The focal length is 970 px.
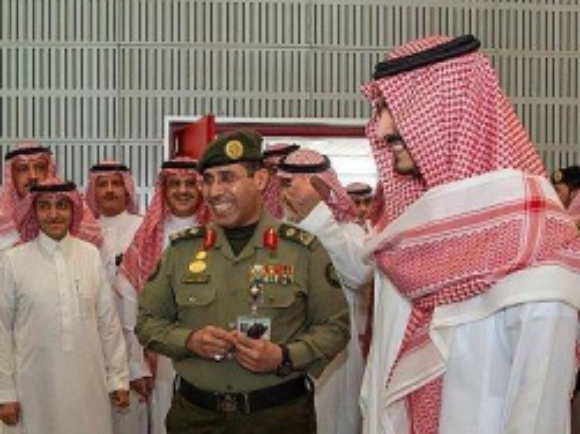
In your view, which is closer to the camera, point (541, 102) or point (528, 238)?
point (528, 238)

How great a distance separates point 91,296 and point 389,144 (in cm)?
256

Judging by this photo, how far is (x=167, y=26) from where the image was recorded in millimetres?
7343

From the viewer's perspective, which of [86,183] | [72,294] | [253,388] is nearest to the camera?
[253,388]

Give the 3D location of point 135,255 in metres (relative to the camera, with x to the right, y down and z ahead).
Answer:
(-0.79, 0.20, 4.89)

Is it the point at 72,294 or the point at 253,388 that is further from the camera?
the point at 72,294

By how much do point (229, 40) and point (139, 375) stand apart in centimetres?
332

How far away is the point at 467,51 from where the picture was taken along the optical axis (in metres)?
2.32

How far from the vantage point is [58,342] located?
448cm

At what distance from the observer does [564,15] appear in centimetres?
782

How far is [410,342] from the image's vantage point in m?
2.33

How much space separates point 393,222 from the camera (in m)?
2.38

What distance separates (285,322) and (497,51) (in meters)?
5.06

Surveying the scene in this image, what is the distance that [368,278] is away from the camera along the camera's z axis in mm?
3410

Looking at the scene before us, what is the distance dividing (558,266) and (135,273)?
306 cm

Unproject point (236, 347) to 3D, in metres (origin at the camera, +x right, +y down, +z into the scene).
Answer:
(-0.17, 0.41, 3.03)

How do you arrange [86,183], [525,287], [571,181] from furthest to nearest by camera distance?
[86,183], [571,181], [525,287]

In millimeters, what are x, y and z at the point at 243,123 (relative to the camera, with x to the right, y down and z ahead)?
(-358, -709, 7398)

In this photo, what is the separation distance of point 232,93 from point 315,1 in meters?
0.94

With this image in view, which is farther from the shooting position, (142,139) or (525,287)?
(142,139)

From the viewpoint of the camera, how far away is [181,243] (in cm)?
344

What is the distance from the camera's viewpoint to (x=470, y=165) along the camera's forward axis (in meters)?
2.26

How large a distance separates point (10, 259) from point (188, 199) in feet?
3.30
